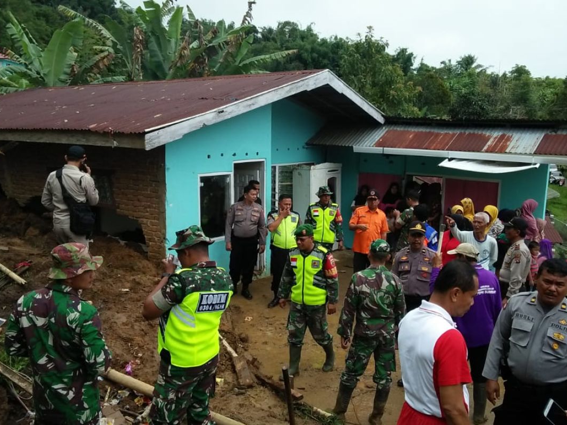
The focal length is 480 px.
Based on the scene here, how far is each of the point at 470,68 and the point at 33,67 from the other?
37342mm

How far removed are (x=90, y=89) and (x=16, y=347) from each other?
8.89 metres

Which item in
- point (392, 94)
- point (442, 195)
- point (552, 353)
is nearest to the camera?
point (552, 353)

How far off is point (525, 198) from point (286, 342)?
210 inches

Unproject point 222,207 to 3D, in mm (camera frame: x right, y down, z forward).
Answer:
(-1028, -77, 8137)

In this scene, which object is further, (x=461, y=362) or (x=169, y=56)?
(x=169, y=56)

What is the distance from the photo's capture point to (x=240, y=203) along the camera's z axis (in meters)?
7.43

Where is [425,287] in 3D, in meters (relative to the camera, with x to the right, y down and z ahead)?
(1.52, 0.81, 5.08)

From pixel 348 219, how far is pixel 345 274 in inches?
84.2

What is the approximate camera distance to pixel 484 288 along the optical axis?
4177 mm

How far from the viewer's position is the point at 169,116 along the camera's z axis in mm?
6657

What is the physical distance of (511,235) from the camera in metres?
5.19

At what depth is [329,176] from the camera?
1049cm

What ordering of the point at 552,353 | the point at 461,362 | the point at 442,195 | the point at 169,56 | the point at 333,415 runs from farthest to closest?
the point at 169,56 > the point at 442,195 > the point at 333,415 > the point at 552,353 > the point at 461,362

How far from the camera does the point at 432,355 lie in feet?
7.61

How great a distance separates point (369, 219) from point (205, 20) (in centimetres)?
3722

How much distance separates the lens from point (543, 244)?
6.07m

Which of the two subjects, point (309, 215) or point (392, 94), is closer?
point (309, 215)

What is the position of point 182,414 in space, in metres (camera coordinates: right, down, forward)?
(-0.71, 1.41, 3.35)

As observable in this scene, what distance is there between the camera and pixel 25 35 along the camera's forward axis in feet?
47.2

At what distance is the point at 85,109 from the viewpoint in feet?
26.9

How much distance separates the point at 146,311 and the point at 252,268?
4.70 m

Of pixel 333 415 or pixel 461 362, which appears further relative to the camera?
pixel 333 415
